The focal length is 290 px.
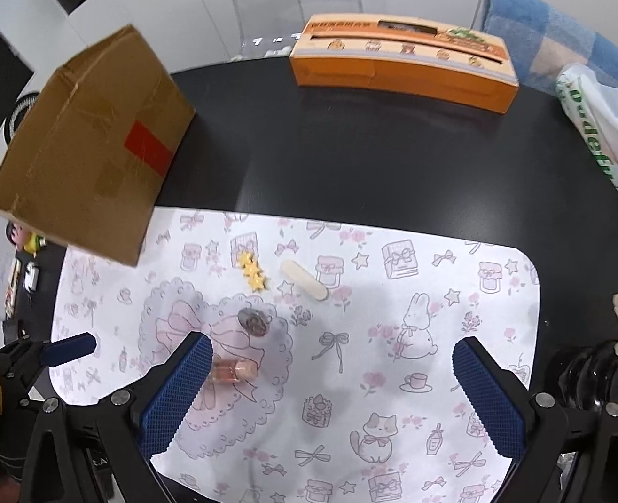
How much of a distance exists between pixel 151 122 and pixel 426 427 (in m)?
0.543

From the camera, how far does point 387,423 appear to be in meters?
0.271

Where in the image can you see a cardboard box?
(90, 154)

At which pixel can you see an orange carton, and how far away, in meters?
(401, 68), 0.339 meters

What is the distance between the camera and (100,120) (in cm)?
26.7

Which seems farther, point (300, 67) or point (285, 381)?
point (300, 67)

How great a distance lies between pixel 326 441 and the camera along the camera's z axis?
0.911ft

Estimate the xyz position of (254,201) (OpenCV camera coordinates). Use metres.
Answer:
(-0.073, -0.066, 0.377)

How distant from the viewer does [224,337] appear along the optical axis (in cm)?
33.4

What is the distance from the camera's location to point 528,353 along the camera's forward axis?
0.256 metres

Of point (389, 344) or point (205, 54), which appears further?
point (205, 54)

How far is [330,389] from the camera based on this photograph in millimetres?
295

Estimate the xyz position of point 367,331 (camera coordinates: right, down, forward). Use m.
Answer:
(0.063, 0.087, 0.305)

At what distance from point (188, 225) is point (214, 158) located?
0.363ft

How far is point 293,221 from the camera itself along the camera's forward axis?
357mm

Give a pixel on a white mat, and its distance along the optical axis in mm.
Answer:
(424,332), 292 mm

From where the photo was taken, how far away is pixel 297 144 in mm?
391

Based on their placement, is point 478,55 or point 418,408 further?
point 478,55

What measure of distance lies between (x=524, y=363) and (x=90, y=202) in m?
0.566

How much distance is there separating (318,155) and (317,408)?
31.8cm
